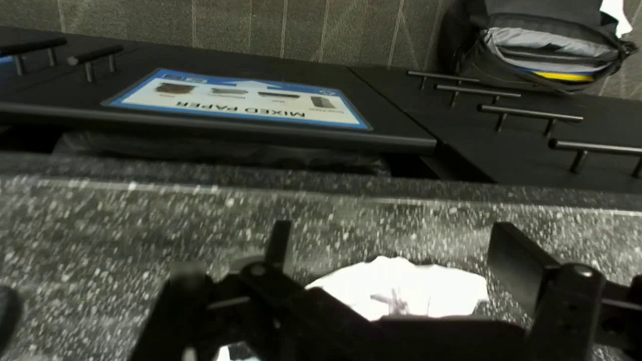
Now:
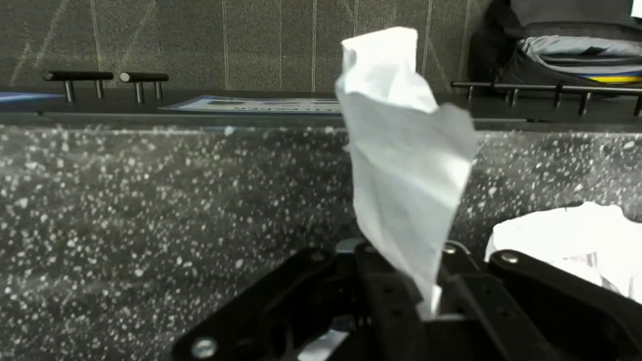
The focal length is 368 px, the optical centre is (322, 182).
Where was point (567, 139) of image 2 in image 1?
[404, 204]
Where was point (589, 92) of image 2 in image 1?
[505, 112]
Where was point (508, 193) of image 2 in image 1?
[358, 237]
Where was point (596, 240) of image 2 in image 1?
[420, 275]
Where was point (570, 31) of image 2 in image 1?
[532, 25]
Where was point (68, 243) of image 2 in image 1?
[6, 256]
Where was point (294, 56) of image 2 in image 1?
[265, 16]
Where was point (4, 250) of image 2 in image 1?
out of view
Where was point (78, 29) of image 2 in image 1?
out of view
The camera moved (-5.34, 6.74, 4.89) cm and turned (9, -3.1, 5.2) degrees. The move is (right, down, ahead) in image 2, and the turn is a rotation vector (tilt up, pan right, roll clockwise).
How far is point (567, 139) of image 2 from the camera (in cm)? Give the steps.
Match in image 1: (404, 204)
Lens distortion: small
With the camera's turn undone = (404, 204) rotated by (-9, 3.1, -5.2) degrees = (432, 255)
Shift in x = 432 - 567 = -135 px
Pixels from centre = 432 - 322 = 110 px
Depth = (focal length × move right - pixels from centre × move ahead) / shift = (368 × (-5.34) - 110 × 4.89) / (-135) = (-1965.12 - 537.9) / (-135) = -2503.02 / (-135) = 18.5 cm
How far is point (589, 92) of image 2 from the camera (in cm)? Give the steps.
Match in image 1: (505, 112)
Lens distortion: small
With the camera's turn undone = (505, 112) rotated by (-9, 3.1, -5.2) degrees = (522, 152)
Shift in x = 522 - 589 = -67 px
Pixels from centre = 522 - 322 = 200 px
Depth = (focal length × move right - pixels from centre × move ahead) / shift = (368 × (-5.34) - 200 × 4.89) / (-67) = (-1965.12 - 978) / (-67) = -2943.12 / (-67) = 43.9 cm
